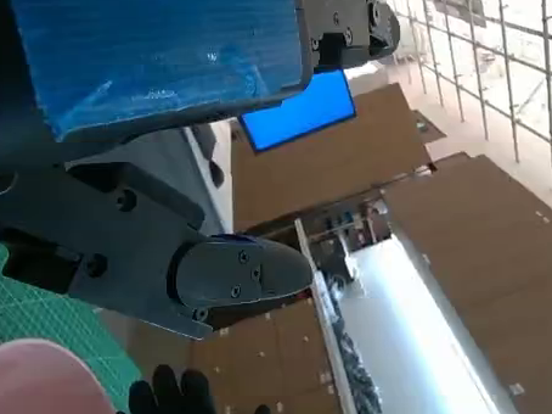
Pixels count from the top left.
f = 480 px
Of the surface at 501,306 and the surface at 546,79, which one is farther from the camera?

The surface at 546,79.

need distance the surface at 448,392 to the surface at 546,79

Approximately 8ft.

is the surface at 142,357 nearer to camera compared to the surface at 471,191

Yes.

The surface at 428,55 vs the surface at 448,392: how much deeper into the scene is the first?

Approximately 8ft.

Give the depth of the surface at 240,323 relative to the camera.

Approximately 10ft.

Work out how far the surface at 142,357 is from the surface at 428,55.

Approximately 14ft.

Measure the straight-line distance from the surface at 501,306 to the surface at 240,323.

Approximately 5ft.

